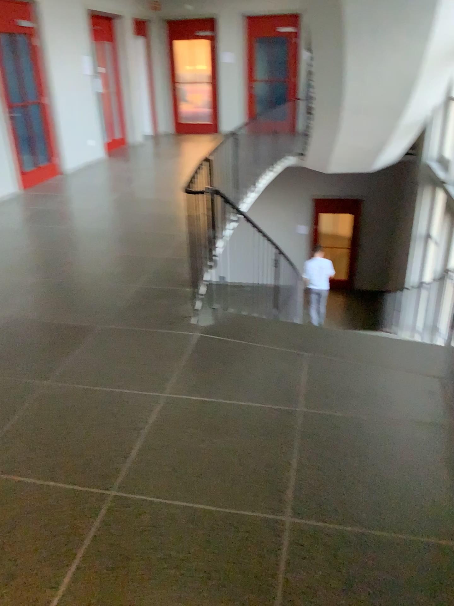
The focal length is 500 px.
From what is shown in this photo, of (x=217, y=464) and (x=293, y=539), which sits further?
(x=217, y=464)

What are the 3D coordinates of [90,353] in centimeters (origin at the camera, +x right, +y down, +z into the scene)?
(-83, 34, 308)

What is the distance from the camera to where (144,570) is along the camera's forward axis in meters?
1.75

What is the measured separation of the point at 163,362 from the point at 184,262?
1.55 meters

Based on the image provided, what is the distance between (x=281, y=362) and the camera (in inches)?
117

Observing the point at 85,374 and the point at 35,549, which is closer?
the point at 35,549

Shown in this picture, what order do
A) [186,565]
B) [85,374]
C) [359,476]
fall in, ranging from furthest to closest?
1. [85,374]
2. [359,476]
3. [186,565]

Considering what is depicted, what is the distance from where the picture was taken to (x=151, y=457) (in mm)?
2254

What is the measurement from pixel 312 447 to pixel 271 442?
18 centimetres

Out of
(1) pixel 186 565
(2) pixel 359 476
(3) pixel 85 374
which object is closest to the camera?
(1) pixel 186 565

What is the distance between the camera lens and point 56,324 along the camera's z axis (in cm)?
343

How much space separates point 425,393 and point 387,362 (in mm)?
325

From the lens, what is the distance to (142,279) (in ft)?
13.5

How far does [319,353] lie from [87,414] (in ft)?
4.54

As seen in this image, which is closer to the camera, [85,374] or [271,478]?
[271,478]

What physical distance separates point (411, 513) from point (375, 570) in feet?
1.00

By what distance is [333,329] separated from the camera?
3.37m

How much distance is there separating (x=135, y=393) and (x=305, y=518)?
1158mm

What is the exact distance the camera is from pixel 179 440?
2.36 meters

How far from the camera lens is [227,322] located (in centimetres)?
340

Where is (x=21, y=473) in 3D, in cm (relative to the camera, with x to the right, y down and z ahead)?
(-88, 76, 217)

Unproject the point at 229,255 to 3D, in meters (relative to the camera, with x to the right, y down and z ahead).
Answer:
(0.03, -0.37, 4.64)

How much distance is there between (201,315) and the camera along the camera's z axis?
3539mm
